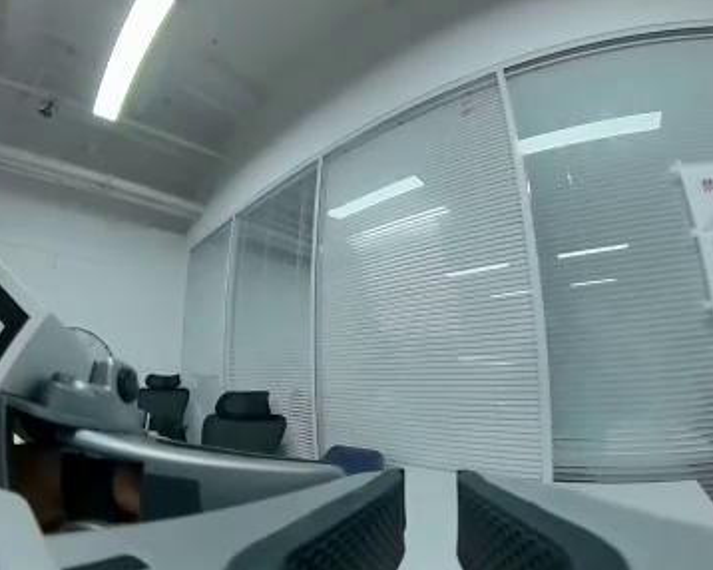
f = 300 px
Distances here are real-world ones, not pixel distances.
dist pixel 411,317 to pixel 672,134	115.2 centimeters
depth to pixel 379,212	138.8 centimeters
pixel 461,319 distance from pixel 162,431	275.6 centimeters
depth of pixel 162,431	234.4 centimeters
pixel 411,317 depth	114.7 centimeters
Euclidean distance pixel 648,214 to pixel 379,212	107.3 centimeters
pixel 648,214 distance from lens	62.3 centimeters
